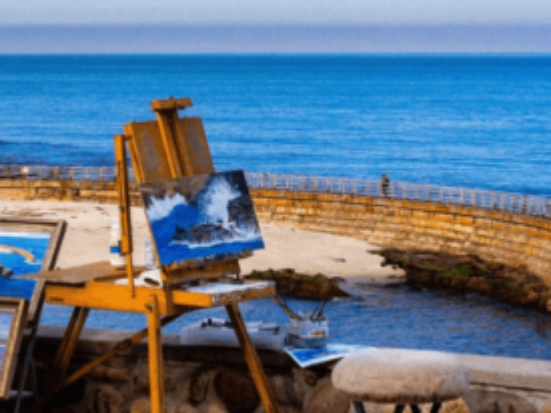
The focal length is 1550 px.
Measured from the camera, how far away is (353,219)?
4533cm

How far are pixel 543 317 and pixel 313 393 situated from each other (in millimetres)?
29810

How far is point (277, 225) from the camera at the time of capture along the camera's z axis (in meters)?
45.5

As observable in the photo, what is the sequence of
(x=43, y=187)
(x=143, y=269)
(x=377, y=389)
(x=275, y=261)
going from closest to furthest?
(x=377, y=389)
(x=143, y=269)
(x=275, y=261)
(x=43, y=187)

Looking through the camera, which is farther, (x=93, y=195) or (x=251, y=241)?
(x=93, y=195)

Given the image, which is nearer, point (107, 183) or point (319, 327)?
point (319, 327)

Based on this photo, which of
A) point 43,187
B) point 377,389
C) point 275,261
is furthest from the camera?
point 43,187

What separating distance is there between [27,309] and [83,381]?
683 millimetres

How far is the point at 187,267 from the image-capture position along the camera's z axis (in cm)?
657

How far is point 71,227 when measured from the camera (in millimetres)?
41846

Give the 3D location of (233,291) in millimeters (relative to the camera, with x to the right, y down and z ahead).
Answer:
(-173, 347, 6361)

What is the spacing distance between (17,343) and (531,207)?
126 feet

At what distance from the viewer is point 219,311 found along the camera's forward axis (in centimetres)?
2790

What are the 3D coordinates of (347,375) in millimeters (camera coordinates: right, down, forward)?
(235, 568, 5297)

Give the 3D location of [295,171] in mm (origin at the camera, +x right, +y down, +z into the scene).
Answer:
(963, -1797, 80472)

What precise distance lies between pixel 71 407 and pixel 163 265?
1069mm

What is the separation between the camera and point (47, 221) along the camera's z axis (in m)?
7.00

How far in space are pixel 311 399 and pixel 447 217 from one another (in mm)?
37669

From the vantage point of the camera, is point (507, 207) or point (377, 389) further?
point (507, 207)

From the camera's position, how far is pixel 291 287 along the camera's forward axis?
1435 inches

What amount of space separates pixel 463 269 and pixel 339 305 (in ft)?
17.8

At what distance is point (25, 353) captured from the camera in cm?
669

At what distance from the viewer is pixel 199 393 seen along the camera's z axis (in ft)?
22.7
